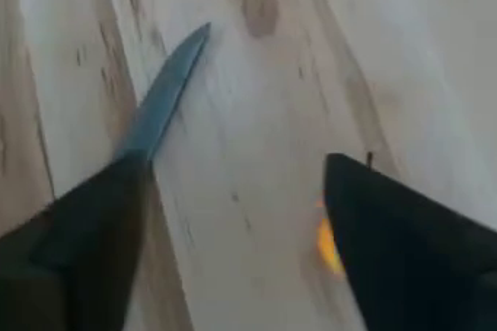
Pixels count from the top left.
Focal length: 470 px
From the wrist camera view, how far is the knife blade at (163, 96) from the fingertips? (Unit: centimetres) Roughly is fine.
Around 11 cm to the knife blade at (163, 96).
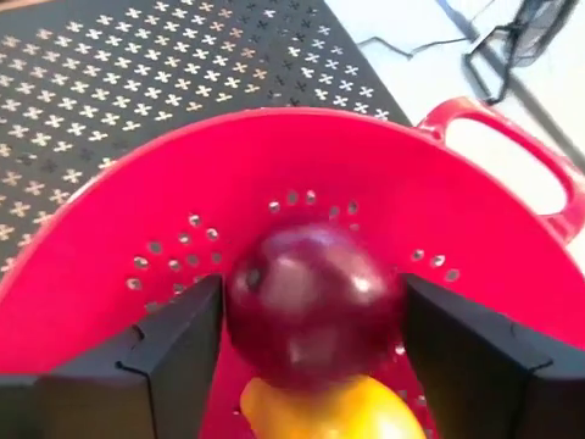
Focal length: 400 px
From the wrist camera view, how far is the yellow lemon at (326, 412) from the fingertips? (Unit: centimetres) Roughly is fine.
Around 3 cm to the yellow lemon at (326, 412).
